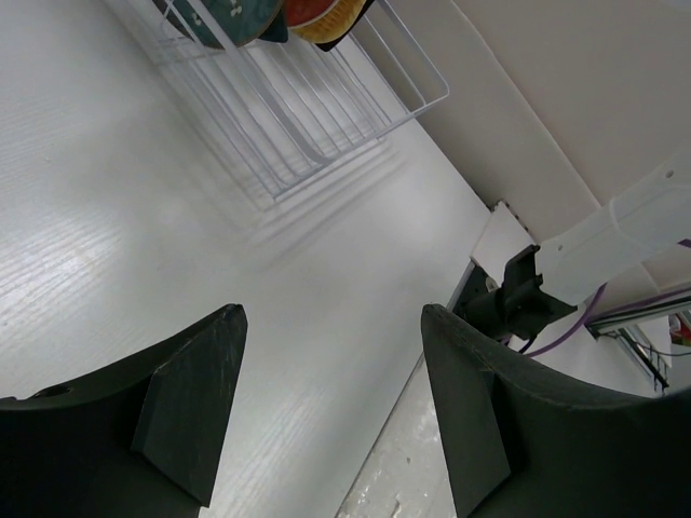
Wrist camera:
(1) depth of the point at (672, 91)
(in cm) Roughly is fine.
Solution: 57 cm.
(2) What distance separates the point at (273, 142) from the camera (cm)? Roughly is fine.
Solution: 50 cm.
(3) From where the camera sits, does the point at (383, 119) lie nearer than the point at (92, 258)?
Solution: No.
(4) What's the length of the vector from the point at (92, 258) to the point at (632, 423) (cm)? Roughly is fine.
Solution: 37 cm.
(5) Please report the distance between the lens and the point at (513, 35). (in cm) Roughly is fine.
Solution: 63 cm.
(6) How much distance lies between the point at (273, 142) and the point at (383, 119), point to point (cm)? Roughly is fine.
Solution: 23 cm.
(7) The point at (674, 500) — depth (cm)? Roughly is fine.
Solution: 4 cm.
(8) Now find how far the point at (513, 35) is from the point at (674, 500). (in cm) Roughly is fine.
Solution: 72 cm.
